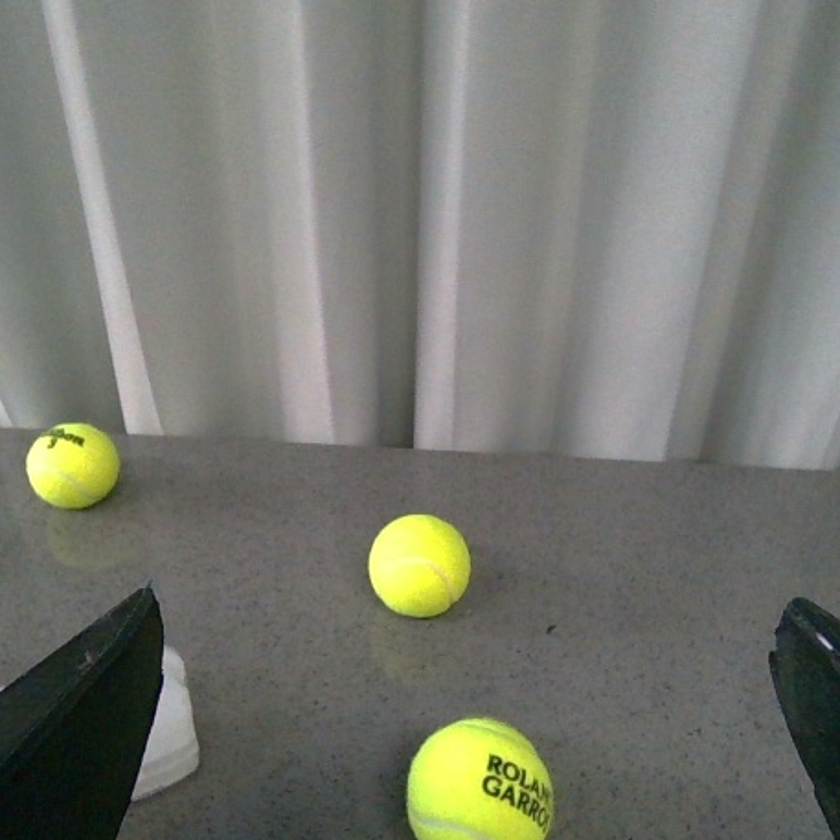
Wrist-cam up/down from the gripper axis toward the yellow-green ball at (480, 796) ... down
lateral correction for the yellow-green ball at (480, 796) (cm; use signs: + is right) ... 2.8
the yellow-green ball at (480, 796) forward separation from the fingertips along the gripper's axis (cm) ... 12.2
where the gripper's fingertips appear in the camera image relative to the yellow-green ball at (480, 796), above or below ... above
